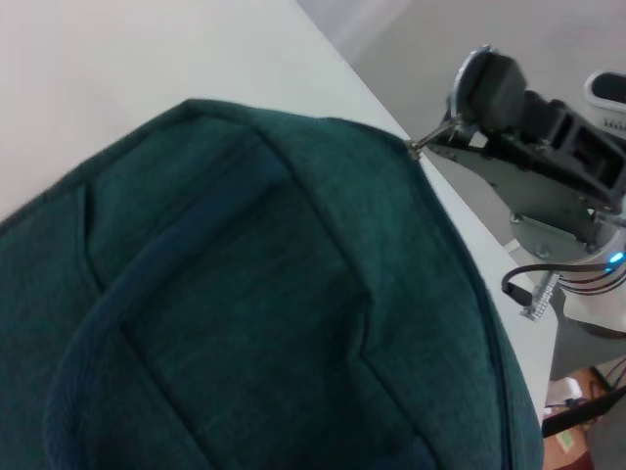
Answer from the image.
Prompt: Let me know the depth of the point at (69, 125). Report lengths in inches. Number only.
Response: 15.9

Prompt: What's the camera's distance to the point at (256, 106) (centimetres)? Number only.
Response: 57.1

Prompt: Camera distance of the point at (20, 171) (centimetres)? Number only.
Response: 36.0

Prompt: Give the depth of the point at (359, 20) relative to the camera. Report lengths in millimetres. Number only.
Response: 1220

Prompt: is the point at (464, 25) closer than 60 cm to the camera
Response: no

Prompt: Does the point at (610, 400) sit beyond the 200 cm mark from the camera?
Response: no

